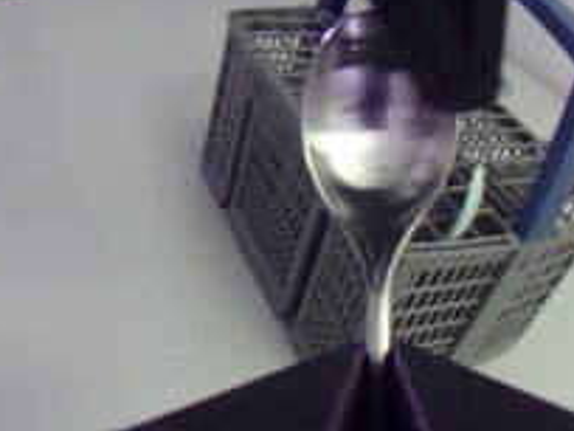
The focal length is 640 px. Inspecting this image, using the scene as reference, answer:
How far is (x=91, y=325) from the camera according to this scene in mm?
333

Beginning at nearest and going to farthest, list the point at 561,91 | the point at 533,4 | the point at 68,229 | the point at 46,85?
1. the point at 533,4
2. the point at 68,229
3. the point at 46,85
4. the point at 561,91

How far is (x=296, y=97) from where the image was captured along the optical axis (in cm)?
32.7

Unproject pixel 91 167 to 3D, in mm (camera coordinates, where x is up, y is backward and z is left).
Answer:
(32, -428, 136)

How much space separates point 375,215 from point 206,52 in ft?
1.682

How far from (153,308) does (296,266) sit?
8.7 cm

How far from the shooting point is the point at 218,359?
0.337 m

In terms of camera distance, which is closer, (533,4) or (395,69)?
(395,69)

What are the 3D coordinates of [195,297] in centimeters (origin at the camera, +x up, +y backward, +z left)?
(-4.7, -36.7, 5.3)

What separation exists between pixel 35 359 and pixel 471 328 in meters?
0.223

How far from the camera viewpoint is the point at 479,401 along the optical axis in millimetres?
71

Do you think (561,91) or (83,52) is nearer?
(83,52)

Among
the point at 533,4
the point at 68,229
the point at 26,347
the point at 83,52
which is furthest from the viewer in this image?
the point at 83,52

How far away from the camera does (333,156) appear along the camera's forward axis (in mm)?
114

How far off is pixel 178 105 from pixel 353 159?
421mm

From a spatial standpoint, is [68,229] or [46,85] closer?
[68,229]

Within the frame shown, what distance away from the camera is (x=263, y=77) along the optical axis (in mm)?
341

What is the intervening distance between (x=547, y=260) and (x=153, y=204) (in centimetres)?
24.8

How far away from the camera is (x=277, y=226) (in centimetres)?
35.2

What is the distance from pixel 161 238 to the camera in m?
0.395

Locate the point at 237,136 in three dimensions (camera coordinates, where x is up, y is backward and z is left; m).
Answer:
(0.047, -0.388, 0.030)

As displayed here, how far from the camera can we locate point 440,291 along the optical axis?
283mm

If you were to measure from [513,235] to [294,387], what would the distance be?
0.216 meters
